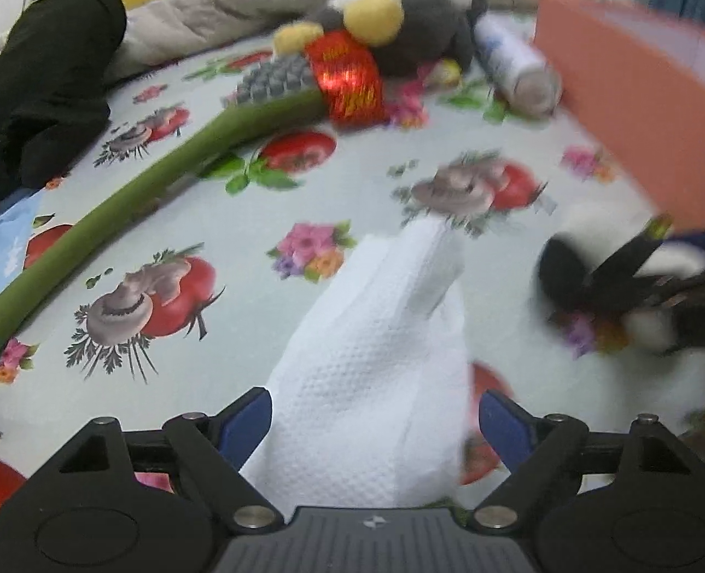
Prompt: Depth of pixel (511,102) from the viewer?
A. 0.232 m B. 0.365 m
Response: B. 0.365 m

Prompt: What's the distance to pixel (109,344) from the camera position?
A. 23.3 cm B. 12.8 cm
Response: A. 23.3 cm

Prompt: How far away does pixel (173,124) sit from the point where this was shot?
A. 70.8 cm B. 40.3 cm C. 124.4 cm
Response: B. 40.3 cm

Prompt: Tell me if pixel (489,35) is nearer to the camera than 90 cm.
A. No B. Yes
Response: B. Yes

